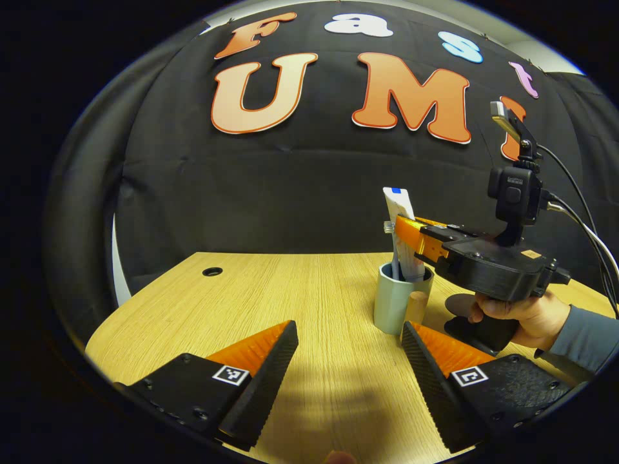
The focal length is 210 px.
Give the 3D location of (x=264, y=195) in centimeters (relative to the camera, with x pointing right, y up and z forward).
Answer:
(-13.2, 11.6, 57.2)

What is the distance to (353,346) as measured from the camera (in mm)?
248

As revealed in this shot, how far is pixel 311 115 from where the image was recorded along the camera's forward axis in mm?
466

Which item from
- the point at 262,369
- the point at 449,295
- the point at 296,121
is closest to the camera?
the point at 262,369

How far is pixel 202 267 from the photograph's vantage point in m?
0.544

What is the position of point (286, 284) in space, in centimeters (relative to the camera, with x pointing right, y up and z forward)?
(-5.5, -13.3, 44.9)

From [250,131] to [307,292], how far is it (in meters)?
0.492

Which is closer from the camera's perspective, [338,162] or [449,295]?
[449,295]

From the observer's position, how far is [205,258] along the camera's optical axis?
61.1cm

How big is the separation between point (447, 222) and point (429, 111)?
0.412 meters

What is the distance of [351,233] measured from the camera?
0.604 m

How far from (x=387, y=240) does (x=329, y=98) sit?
1.661 ft

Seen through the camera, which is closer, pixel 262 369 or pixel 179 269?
pixel 262 369

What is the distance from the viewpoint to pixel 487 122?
389 mm

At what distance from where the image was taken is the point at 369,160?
50.9 centimetres

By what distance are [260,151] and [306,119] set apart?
0.517 feet

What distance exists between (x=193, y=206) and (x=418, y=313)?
2.222 ft

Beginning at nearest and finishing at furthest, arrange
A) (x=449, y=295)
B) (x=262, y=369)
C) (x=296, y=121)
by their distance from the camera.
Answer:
(x=262, y=369) → (x=449, y=295) → (x=296, y=121)

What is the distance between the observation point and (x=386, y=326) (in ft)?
0.872

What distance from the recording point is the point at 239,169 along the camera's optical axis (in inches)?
21.35

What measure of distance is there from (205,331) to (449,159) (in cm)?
76.6

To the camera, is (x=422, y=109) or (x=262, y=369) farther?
(x=422, y=109)

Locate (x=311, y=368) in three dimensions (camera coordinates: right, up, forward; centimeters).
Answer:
(-0.8, -19.9, 21.3)
